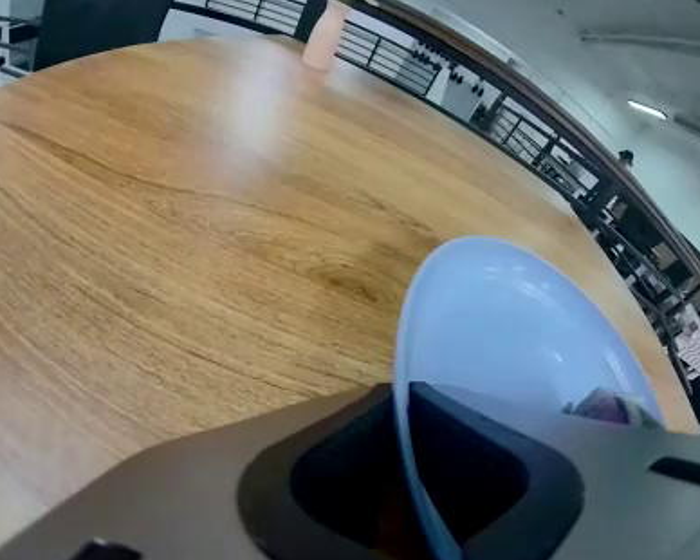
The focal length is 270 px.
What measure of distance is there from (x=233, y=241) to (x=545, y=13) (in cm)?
616.4

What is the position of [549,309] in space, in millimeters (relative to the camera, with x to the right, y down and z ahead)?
(155, 27, 181)

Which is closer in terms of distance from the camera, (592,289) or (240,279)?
(240,279)

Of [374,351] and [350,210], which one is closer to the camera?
[374,351]

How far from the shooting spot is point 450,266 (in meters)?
0.151

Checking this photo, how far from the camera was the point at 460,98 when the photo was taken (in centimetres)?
457.9

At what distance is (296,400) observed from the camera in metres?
0.109

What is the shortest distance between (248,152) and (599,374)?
1.068ft

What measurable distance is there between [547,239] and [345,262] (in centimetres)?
36.3

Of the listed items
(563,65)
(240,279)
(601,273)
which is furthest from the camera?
(563,65)

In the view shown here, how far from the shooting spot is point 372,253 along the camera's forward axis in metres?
0.177

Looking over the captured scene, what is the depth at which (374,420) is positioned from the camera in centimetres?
9.0

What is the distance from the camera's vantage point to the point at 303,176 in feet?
0.660

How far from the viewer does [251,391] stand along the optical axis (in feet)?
0.341

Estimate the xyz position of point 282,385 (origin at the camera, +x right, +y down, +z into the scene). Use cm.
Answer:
(-2.8, 4.3, 11.0)

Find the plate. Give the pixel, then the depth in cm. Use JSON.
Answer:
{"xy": [515, 326], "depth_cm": 16.7}

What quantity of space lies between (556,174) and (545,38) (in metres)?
3.178

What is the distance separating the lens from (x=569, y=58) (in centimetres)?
304.8
